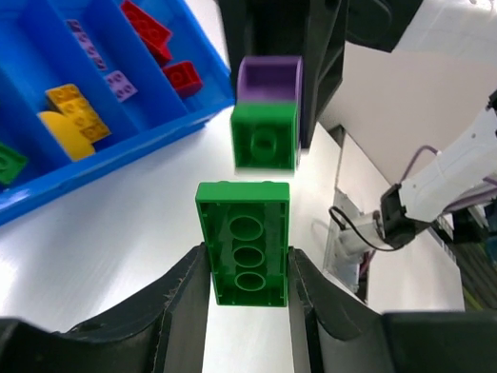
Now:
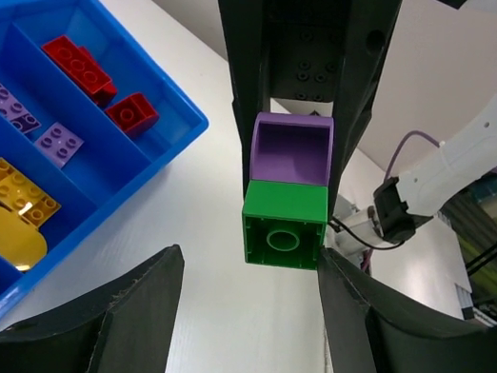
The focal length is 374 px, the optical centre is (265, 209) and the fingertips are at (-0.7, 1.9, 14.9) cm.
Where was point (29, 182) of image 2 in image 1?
[90, 107]
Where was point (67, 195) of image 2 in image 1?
[118, 124]
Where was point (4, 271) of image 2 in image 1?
[61, 159]
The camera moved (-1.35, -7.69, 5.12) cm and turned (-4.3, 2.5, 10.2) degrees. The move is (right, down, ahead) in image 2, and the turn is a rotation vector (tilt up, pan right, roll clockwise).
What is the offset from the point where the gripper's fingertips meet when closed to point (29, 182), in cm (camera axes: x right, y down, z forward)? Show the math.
Match in image 1: (90, 107)
Lens distortion: small
Corrected for the turn = (90, 107) rotated by (4.3, -2.5, -10.2) degrees = (47, 109)
Disparity in y = 109 - 182 = -73 px
Pixels from centre = 109 - 209 = -100 px
Depth = (focal length * move down - pixels from centre * move ahead) / disparity = (374 * (-7.69) - (-100) * 5.12) / (-73) = (-2876.06 - (-512)) / (-73) = -2364.06 / (-73) = 32.4 cm
Right of the camera ~ -20.7 cm
Down from the camera ~ -2.4 cm
From the fingertips = (right, down, depth) - fingertips = (-20.7, -2.4, 32.4) - (-0.7, 1.9, 14.9) = (-20.0, -4.3, 17.5) cm
Would the fingertips close on that exact spot? no
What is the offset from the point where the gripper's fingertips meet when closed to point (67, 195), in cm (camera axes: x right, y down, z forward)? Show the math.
Match in image 1: (118, 124)
Lens distortion: small
Corrected for the turn = (118, 124) rotated by (4.3, -2.5, -10.2) degrees = (80, 122)
Disparity in y = 122 - 195 = -73 px
Pixels from centre = 122 - 209 = -87 px
Depth = (focal length * move down - pixels from centre * move ahead) / disparity = (374 * (-7.69) - (-87) * 5.12) / (-73) = (-2876.06 - (-445.44)) / (-73) = -2430.62 / (-73) = 33.3 cm
Right of the camera ~ -17.8 cm
Down from the camera ~ -1.3 cm
From the fingertips = (right, down, depth) - fingertips = (-17.8, -1.3, 33.3) - (-0.7, 1.9, 14.9) = (-17.1, -3.2, 18.4) cm
Would the fingertips close on that exact spot? no
